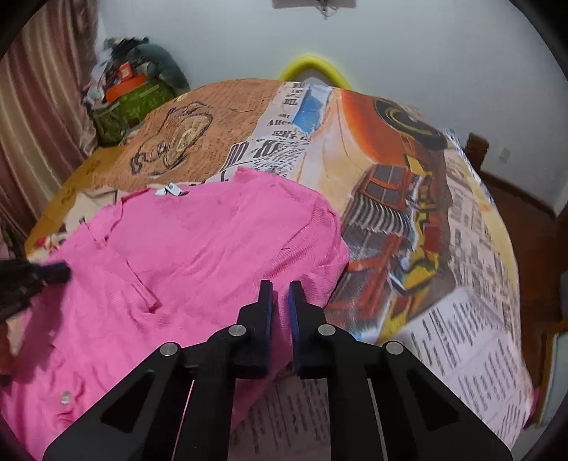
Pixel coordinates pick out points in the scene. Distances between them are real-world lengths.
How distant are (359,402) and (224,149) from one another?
13.32 inches

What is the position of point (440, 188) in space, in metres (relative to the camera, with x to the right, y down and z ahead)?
(0.206, -0.059, 0.218)

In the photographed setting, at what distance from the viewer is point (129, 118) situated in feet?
3.30

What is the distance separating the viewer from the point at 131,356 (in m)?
0.09

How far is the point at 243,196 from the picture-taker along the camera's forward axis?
182 millimetres

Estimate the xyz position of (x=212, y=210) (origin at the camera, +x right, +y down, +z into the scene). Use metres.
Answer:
(-0.058, -0.022, 0.188)

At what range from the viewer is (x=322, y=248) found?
13.3 cm

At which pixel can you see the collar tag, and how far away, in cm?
[170, 190], 21.9 cm

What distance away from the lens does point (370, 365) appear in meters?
0.06

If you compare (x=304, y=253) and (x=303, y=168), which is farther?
(x=303, y=168)

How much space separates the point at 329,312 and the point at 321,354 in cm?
5.0

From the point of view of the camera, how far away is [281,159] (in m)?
0.21

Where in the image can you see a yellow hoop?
(315,64)

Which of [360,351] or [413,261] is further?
[413,261]

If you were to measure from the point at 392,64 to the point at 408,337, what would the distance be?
47.50 inches

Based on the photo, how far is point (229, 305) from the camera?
12.1 cm

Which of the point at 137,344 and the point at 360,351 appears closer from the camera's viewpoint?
the point at 360,351

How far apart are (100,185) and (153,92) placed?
3.869ft

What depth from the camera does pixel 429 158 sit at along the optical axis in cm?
25.6
